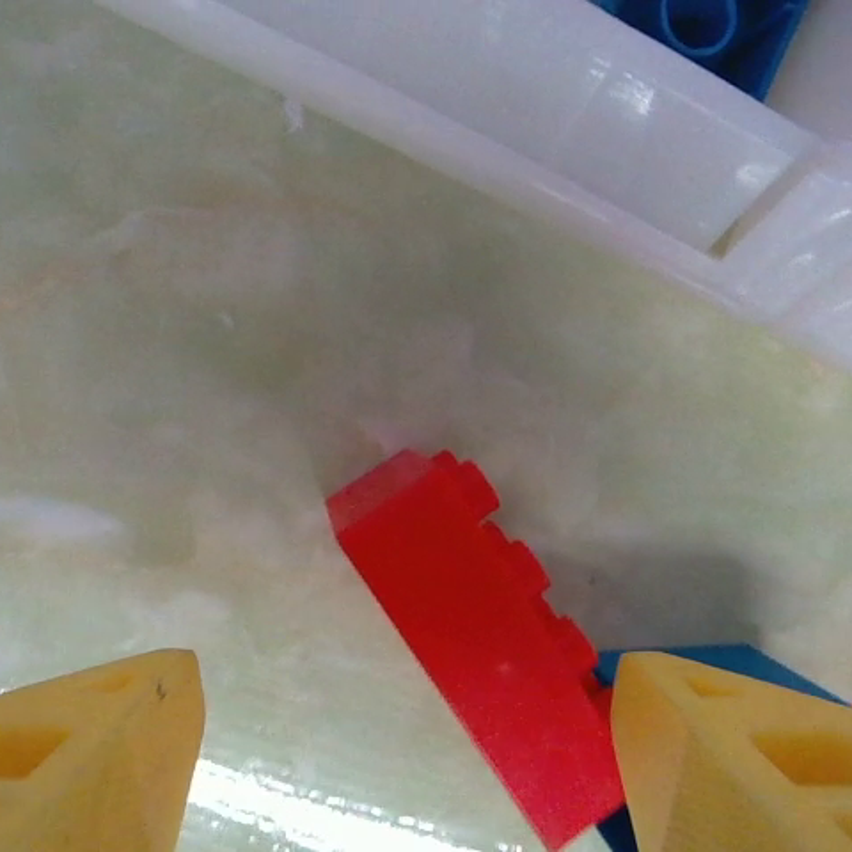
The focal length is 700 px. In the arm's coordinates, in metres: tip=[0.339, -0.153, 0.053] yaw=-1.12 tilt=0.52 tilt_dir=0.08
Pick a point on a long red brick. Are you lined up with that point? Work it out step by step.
Long red brick: at (480, 659)
Spot straight below the gripper: (395, 622)
Offset right in the image: about 0.014 m
Offset up in the image: about -0.007 m
Image right, in the arm's axes = (cos(yaw), sin(yaw)) = (cos(-1.12), sin(-1.12)) = (0.436, -0.900)
Image up, in the arm's axes = (-sin(yaw), cos(yaw)) = (0.900, 0.436)
Move = offset right * image right + offset up * image up = 0.014 * (0.436, -0.900) + (-0.007) * (0.900, 0.436) = (0.000, -0.016) m
Goal = tip + move = (0.339, -0.153) + (0.000, -0.016) = (0.339, -0.169) m
Length of the move = sqrt(0.000^2 + (-0.016)^2) = 0.016 m
Lined up (within 0.02 m)? 0.016 < 0.02, so yes
